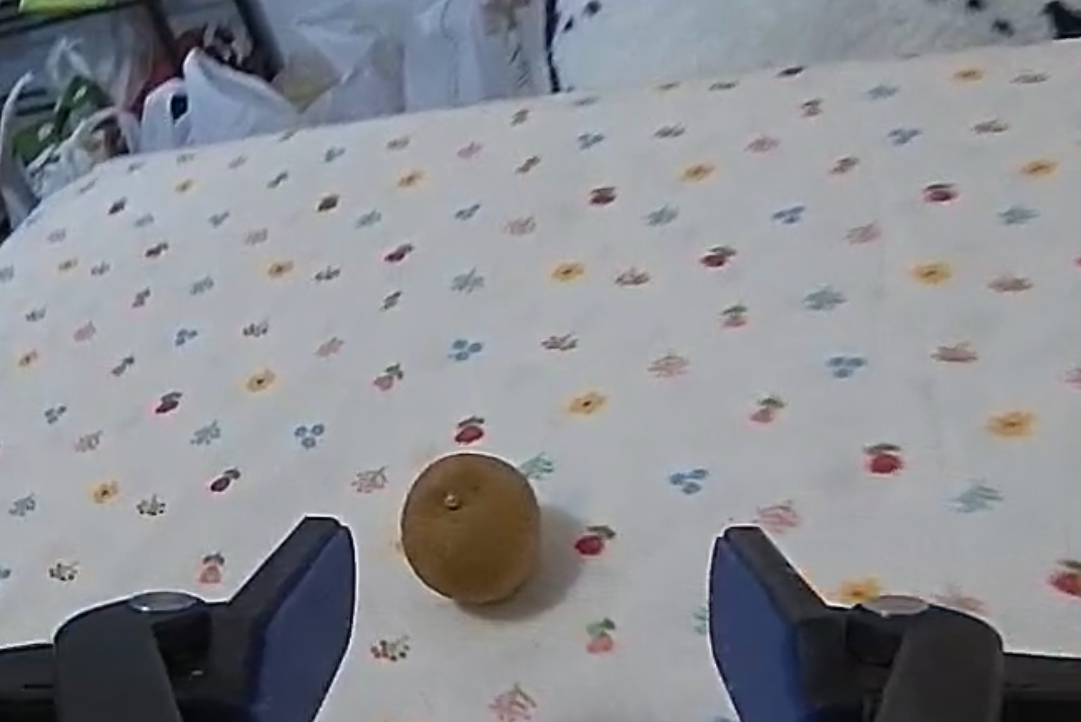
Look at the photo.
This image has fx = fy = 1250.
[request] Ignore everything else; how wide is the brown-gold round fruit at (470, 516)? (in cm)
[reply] 2.5 centimetres
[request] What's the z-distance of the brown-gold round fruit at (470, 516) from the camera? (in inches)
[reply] I'd say 8.5 inches.
